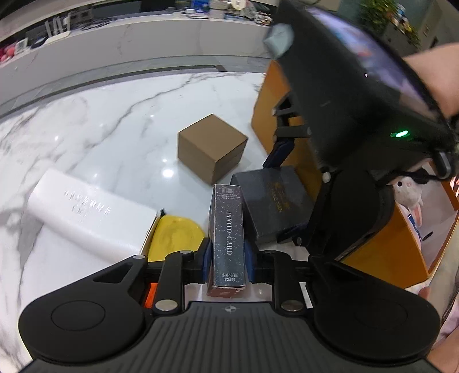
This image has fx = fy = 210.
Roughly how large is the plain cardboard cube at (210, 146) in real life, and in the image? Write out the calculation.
Actual size ≈ 7.4 cm
Edges: (187, 127), (235, 167)
Size in pixels = √((235 − 187)² + (167 − 127)²) = 62 px
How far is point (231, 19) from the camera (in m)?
1.22
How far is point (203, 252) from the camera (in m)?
0.12
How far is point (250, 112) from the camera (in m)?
0.34
